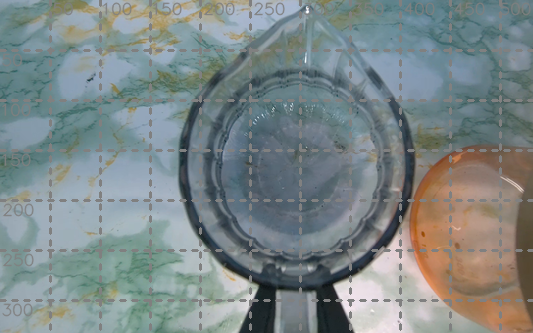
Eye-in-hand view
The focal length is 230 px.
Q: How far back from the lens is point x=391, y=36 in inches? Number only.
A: 6.3
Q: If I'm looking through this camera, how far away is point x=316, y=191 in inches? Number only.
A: 6.3
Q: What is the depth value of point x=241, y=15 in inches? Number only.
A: 7.0
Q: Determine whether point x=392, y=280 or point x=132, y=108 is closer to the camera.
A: point x=392, y=280
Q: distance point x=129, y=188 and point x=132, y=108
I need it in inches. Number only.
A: 2.2
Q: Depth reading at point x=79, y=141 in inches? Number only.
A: 7.6
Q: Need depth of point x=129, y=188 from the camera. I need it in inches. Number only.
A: 7.3
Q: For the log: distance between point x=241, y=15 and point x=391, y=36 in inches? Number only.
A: 4.7
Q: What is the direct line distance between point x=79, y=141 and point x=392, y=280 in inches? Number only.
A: 9.9
